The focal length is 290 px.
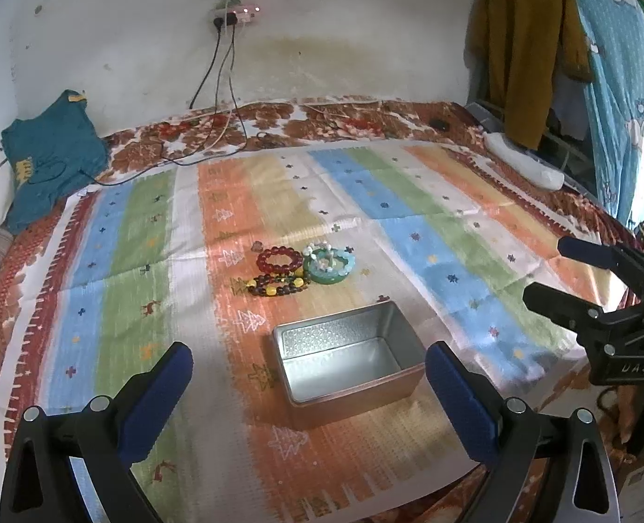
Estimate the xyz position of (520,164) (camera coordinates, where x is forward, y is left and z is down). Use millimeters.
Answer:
(876, -779, -379)

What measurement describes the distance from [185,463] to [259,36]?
47.40 inches

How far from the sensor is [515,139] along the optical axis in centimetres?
91.7

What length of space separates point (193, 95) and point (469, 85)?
1.36 m

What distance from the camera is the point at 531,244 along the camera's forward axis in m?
0.55

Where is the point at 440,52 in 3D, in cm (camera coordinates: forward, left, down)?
(102.8, -58.5, -100.7)

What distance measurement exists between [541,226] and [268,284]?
0.72m

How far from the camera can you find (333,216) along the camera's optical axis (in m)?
0.55

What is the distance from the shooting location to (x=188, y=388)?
0.890 ft

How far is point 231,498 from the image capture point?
0.18 meters

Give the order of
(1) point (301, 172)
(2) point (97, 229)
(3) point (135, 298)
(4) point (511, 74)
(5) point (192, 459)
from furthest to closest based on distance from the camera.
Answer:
(4) point (511, 74), (1) point (301, 172), (2) point (97, 229), (3) point (135, 298), (5) point (192, 459)

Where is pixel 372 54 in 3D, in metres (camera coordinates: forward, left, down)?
(0.977, -0.225, -0.883)

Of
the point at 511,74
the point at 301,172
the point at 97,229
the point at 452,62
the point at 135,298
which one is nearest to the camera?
the point at 135,298

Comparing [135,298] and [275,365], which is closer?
[275,365]

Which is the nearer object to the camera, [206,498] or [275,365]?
[206,498]

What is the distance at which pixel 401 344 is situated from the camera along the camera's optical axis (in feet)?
1.00

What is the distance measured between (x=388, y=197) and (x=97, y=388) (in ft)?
2.12

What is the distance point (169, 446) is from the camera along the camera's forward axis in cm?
21.6

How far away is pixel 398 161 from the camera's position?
807mm

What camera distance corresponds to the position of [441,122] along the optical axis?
1069 mm

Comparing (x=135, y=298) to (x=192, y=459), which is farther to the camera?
(x=135, y=298)

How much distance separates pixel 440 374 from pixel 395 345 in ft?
0.77

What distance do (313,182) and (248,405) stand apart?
516 millimetres
